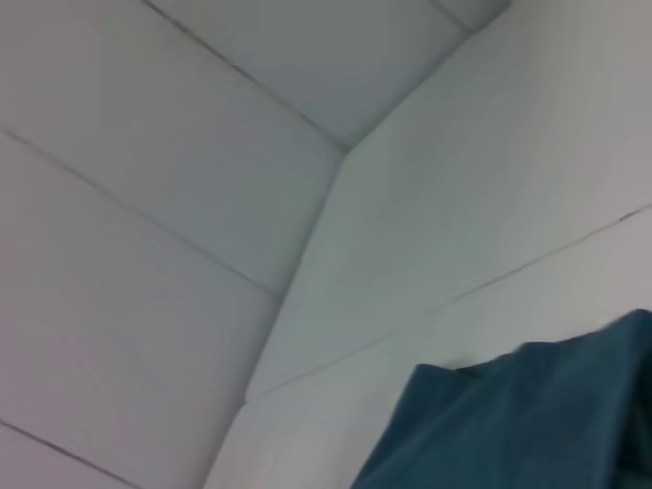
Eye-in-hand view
the shirt seen at 530,418 camera depth = 42.6 cm
dist the shirt seen at 530,418 to the point at 79,37 = 99.8 cm
the point at 304,61 / the point at 148,76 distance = 28.5 cm
the point at 201,248 distance from lens = 108.7 cm
sensor-to-point at 356,17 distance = 107.1 cm
